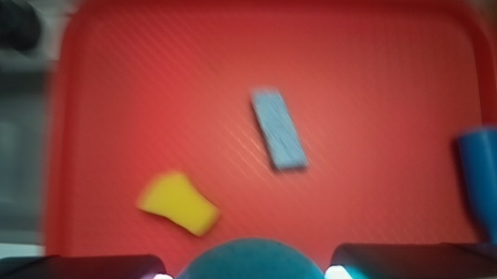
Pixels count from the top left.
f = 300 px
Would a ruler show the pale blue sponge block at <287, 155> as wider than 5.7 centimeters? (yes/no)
No
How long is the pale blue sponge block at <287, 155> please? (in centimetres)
I'd say 6.7 centimeters.
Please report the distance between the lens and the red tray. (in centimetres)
Roughly 24.8 centimeters.
